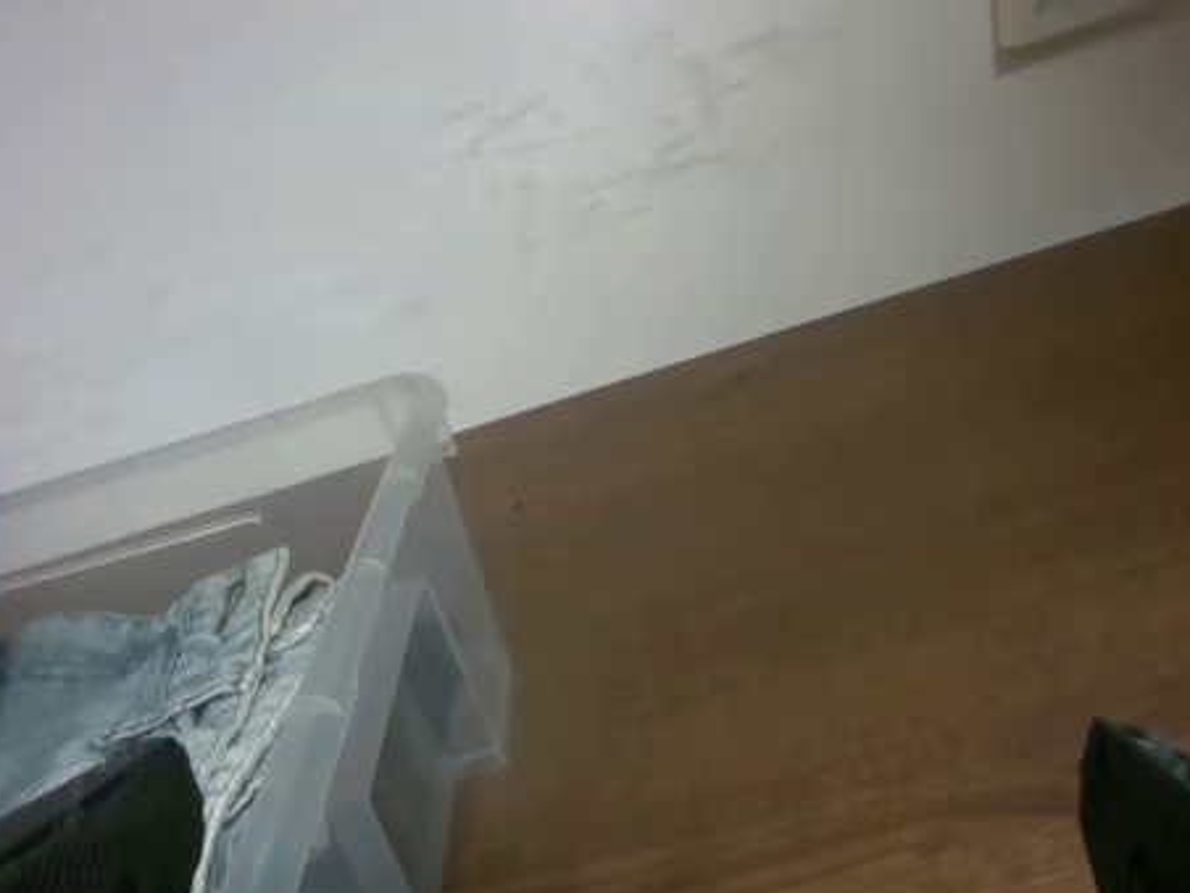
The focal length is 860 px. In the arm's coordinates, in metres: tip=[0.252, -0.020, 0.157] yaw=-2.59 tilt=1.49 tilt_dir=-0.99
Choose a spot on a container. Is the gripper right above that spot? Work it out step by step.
Container: at (314, 478)
Spot straight below the gripper: below the image
Error right in the image ≈ -0.145 m
Error up in the image ≈ 0.241 m
Image right, in the arm's axes = (cos(yaw), sin(yaw)) = (cos(-2.59), sin(-2.59)) = (-0.852, -0.524)
Image up, in the arm's axes = (-sin(yaw), cos(yaw)) = (0.524, -0.852)
Move = error right * image right + error up * image up = -0.145 * (-0.852, -0.524) + 0.241 * (0.524, -0.852) = (0.250, -0.129) m
Goal = tip + move = (0.252, -0.020) + (0.250, -0.129) = (0.502, -0.149) m
Length of the move = sqrt(0.250^2 + (-0.129)^2) = 0.281 m
Lined up (within 0.02 m)? 0.281 >= 0.02, so no
